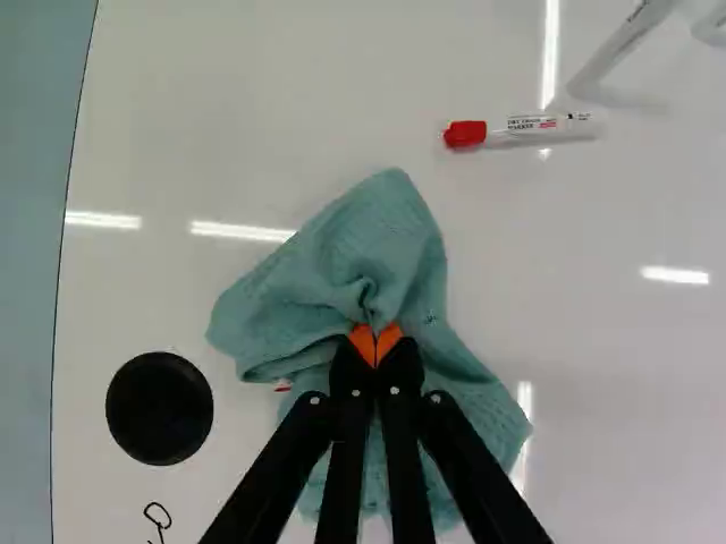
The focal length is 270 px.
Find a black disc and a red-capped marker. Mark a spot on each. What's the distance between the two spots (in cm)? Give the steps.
Black disc: at (160, 405), depth ≈ 21.4 cm
Red-capped marker: at (462, 135), depth ≈ 20.4 cm
Gap across the image ≈ 31.6 cm
Depth gap = 21.4 - 20.4 = 1.0 cm
Total distance = sqrt(gap across the image^2 + depth gap^2) = sqrt(31.6^2 + 1.0^2) = 31.6 cm
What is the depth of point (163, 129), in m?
0.22
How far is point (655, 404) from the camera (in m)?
0.21
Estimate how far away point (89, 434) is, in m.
0.22
